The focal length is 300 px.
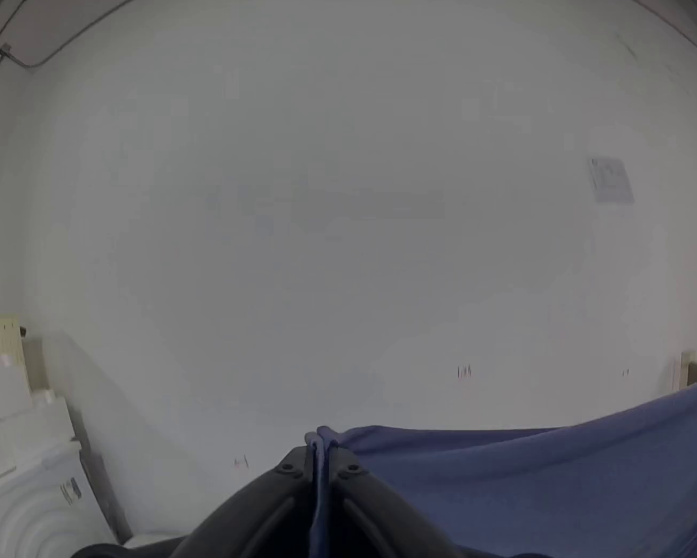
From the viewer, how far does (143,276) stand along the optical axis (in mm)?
790

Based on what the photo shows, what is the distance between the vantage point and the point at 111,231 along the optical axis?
0.81 metres

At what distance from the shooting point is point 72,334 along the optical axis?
788mm

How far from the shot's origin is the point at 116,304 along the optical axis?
0.79 meters

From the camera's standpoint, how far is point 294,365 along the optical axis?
73.7 centimetres

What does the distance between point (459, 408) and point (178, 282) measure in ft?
2.77

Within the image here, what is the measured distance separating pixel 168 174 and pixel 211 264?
352 millimetres

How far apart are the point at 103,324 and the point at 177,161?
23.29 inches

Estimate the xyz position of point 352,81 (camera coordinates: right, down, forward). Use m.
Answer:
(0.022, -0.600, 0.804)

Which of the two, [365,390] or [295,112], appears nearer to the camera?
[365,390]

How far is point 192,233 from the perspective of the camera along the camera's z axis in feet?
2.60

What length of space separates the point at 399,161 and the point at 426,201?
0.423ft

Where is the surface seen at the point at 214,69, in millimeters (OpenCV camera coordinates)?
(-445, -761, 853)

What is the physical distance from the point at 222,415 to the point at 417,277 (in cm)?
64.5

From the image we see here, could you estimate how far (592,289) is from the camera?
2.347ft

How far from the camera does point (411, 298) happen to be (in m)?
0.73

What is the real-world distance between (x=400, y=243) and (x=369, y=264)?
9.4 centimetres

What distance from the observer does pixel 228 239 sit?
0.78 m

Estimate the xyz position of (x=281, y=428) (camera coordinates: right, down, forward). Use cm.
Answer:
(-17.4, 39.3, 72.0)
